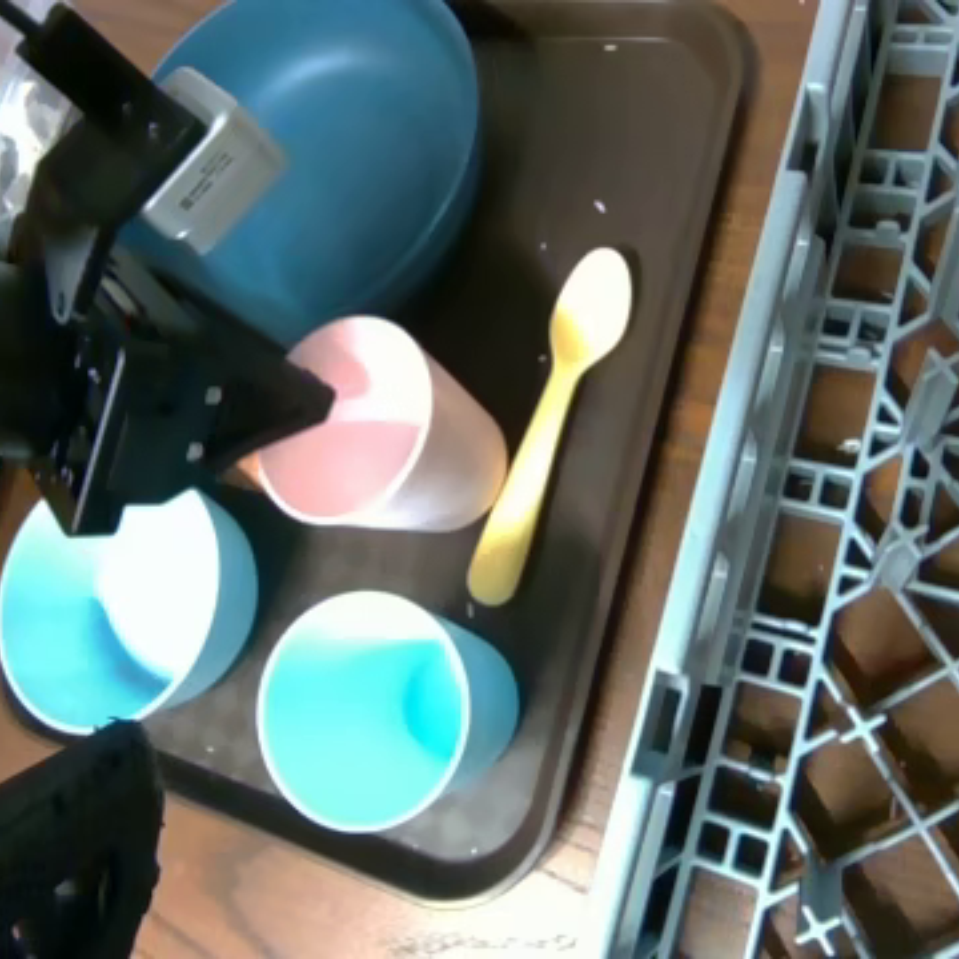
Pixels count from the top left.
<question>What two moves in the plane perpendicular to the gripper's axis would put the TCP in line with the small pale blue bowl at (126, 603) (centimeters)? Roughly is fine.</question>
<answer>Left by 21 cm, down by 16 cm</answer>
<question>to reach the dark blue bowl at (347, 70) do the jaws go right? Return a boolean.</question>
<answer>False</answer>
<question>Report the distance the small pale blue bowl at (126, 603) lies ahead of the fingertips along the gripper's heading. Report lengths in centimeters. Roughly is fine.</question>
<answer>28 cm</answer>
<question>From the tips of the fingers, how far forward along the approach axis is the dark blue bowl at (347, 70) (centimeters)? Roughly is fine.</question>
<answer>43 cm</answer>
